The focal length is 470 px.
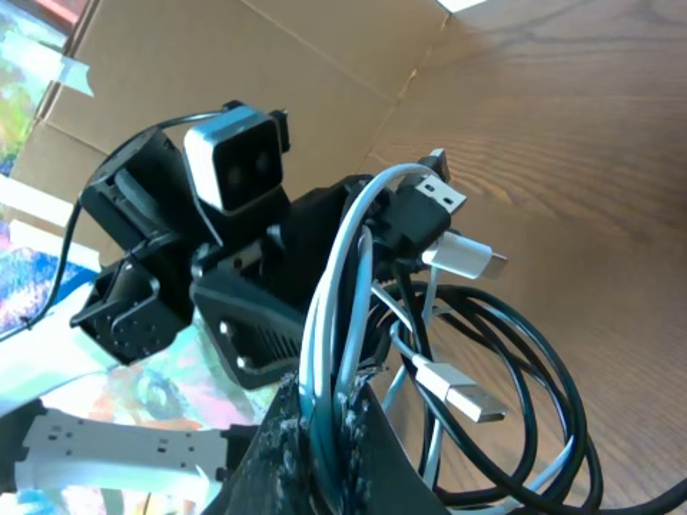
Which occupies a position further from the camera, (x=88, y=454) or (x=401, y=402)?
(x=401, y=402)

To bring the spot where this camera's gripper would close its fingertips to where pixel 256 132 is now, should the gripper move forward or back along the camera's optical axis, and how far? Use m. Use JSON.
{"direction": "forward", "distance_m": 0.132}

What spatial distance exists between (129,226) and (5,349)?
15.4cm

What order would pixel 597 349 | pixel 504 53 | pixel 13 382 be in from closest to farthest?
pixel 13 382, pixel 597 349, pixel 504 53

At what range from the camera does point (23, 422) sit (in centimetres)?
41.5

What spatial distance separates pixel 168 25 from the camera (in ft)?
2.781

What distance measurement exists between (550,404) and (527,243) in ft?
0.576

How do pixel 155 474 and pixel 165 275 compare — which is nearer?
pixel 165 275

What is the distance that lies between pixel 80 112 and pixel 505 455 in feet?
2.945

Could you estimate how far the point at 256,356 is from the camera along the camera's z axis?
0.227 meters

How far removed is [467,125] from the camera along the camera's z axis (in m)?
0.723

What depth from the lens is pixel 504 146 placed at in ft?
2.035

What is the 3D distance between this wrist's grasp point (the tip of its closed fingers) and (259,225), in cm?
17.7

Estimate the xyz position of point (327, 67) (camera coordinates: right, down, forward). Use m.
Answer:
(-0.035, -0.390, 0.950)

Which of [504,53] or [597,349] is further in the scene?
[504,53]

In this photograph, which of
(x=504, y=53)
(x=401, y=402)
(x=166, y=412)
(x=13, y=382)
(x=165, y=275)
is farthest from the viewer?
(x=166, y=412)

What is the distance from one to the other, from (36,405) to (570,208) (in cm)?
56.4

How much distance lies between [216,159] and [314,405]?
16.2 centimetres

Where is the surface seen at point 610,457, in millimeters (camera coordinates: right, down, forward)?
(192, 144, 345)

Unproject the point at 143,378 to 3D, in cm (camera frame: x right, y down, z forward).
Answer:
(-46.3, 28.0, 104.8)

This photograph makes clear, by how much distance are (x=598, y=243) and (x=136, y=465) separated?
48.0 centimetres

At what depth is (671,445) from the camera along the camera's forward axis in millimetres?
317

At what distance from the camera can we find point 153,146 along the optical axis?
0.914 feet

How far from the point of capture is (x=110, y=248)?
938mm

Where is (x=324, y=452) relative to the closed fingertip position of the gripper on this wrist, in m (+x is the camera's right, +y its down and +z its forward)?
(0.002, -0.001, -0.015)

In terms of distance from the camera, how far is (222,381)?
3.631 ft

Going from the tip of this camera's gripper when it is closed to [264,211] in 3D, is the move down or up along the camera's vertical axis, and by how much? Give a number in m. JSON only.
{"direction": "up", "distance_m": 0.060}
